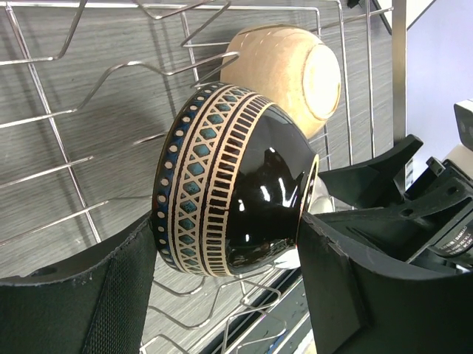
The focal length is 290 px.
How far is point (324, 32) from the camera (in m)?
0.391
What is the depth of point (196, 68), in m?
0.255
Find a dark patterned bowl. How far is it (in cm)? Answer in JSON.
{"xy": [237, 171], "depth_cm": 12.9}
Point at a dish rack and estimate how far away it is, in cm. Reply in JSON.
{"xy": [161, 338], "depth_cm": 2.9}
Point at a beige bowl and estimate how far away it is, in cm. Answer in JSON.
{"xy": [284, 63], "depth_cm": 20.4}
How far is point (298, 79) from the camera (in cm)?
20.9
